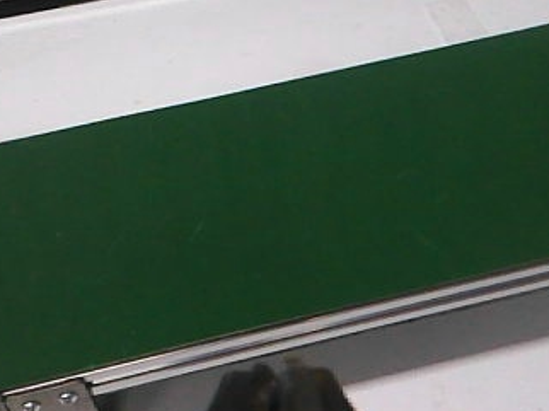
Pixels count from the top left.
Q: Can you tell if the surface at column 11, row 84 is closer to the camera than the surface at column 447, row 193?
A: Nope
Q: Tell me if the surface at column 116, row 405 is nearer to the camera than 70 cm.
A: Yep
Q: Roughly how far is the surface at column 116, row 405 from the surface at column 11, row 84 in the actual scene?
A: 26.1 cm
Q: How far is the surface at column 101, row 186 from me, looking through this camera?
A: 41.8 cm
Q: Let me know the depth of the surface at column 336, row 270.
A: 37.5 cm
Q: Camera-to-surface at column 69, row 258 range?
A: 39.1 cm
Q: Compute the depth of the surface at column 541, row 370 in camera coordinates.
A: 41.4 cm
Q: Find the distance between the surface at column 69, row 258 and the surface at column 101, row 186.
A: 4.5 cm
